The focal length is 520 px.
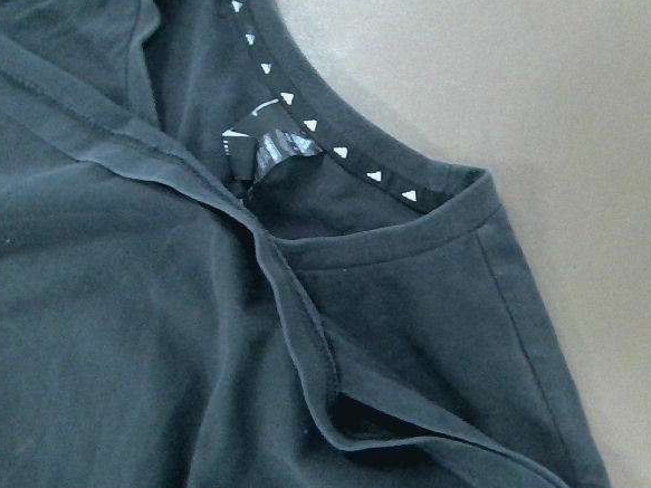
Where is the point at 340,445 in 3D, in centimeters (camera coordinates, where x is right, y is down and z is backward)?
(0.6, 8.2, -20.9)

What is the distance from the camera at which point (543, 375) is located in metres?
0.217

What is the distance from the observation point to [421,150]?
0.793 ft

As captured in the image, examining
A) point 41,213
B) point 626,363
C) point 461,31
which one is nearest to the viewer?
point 626,363

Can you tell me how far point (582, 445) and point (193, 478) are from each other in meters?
0.168

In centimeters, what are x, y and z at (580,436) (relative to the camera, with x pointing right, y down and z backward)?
(10.5, 8.0, -21.3)

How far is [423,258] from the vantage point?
0.748 ft

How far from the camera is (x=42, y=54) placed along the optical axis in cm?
27.3

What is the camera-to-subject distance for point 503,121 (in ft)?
0.776

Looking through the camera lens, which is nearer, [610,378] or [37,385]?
[610,378]

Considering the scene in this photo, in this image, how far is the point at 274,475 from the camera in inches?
8.67

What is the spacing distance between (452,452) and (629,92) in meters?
0.175

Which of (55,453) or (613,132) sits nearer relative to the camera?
(613,132)

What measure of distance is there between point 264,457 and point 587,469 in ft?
0.443

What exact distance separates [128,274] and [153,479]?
0.097 metres

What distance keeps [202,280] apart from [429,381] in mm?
114

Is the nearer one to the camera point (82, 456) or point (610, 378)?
point (610, 378)

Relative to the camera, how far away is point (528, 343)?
219 mm

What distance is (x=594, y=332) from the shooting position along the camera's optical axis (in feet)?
0.722

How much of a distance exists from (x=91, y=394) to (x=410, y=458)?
0.155 m

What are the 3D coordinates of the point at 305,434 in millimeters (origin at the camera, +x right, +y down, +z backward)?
(-9, 81, -219)

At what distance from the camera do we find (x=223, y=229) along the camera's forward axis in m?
0.239

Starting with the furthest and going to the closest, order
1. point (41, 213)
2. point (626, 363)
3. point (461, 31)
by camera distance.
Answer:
point (41, 213) → point (461, 31) → point (626, 363)
